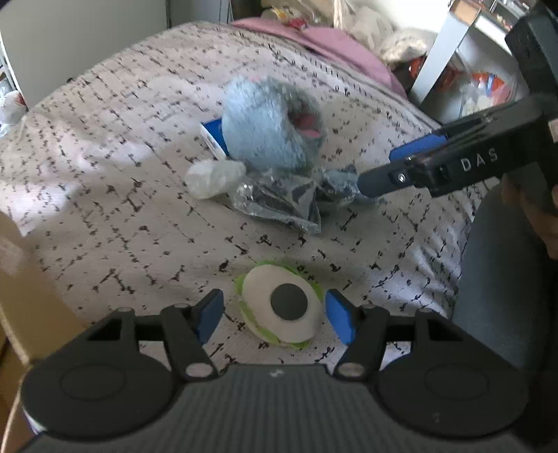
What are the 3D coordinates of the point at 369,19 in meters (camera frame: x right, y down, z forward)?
(0.235, -0.536, 0.452)

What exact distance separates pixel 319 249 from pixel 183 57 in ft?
1.223

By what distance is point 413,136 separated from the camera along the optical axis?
11.88 inches

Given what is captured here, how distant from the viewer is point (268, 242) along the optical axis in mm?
205

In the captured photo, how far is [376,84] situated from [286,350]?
0.411 m

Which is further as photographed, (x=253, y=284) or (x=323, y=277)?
(x=323, y=277)

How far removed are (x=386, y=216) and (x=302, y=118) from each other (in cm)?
12.1

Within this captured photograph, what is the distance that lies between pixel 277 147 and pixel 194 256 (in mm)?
107

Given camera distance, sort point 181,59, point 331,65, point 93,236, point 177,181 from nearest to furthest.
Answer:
point 93,236 < point 177,181 < point 181,59 < point 331,65

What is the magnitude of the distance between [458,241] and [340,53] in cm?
41.3

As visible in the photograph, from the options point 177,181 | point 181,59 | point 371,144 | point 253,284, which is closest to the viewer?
point 253,284

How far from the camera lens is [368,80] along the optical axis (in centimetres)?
35.8

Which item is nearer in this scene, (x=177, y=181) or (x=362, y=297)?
(x=362, y=297)

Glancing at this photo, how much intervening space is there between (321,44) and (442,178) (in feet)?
1.520

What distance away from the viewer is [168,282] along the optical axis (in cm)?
17.9

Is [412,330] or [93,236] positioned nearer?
[412,330]

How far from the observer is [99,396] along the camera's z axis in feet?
0.139

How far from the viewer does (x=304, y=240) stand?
208mm

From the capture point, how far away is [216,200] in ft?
0.728

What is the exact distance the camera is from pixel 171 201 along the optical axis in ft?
0.710

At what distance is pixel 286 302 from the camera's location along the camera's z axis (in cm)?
15.3

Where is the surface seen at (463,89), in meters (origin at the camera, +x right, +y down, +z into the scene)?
(0.527, -0.403, 0.501)

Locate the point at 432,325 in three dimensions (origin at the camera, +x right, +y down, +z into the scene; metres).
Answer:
(0.058, 0.034, 0.078)
